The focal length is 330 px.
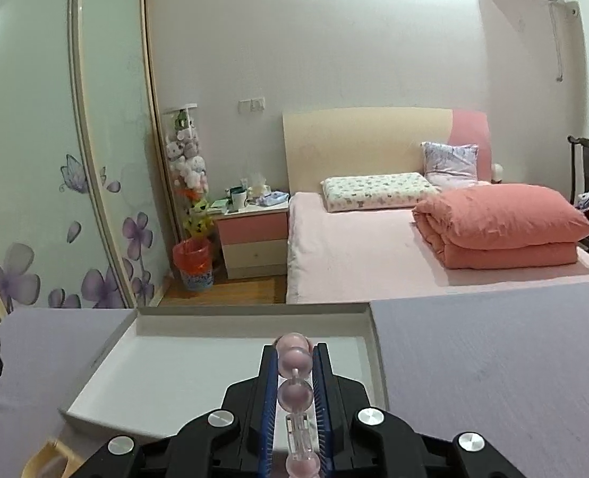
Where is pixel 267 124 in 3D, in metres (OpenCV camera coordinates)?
(-0.179, -0.780, 2.137)

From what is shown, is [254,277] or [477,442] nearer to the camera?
[477,442]

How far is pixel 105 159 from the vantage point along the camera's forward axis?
4.904ft

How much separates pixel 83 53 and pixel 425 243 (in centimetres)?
188.2

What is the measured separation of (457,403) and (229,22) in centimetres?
240.8

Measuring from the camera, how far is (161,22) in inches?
73.32

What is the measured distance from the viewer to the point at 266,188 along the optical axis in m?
2.185

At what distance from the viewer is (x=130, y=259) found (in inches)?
66.83

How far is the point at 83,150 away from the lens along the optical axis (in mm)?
1326

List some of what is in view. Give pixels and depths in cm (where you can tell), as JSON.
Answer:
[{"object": "bed", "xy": [402, 246], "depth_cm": 133.9}, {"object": "tray", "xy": [105, 379], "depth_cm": 32.8}, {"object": "pink bead bracelet", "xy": [296, 395]}]

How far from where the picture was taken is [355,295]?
3.400 ft

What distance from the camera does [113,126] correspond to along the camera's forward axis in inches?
61.78

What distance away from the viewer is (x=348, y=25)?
1.871 meters

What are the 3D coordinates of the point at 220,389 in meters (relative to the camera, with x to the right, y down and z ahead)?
(-0.079, 0.158, 0.313)

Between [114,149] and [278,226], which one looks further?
[278,226]

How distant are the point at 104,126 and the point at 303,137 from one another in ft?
4.081

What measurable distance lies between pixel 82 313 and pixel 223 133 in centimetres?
188.6

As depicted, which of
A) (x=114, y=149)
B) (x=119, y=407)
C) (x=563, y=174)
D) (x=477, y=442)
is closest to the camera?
(x=477, y=442)
